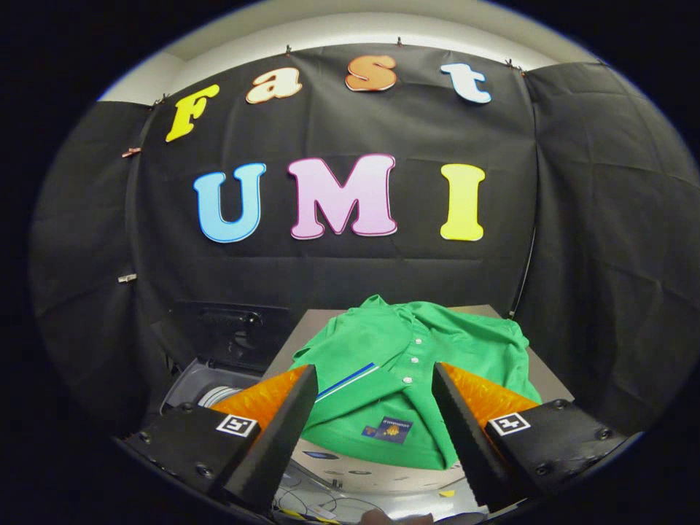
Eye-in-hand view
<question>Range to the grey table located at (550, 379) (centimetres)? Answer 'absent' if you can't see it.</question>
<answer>19.8 centimeters</answer>
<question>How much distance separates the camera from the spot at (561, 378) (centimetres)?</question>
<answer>50.4 centimeters</answer>
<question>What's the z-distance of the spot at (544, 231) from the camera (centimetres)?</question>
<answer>67.1 centimeters</answer>
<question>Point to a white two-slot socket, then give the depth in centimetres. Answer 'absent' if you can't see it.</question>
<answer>absent</answer>
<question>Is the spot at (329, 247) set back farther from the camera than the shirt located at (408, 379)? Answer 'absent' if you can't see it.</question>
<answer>Yep</answer>
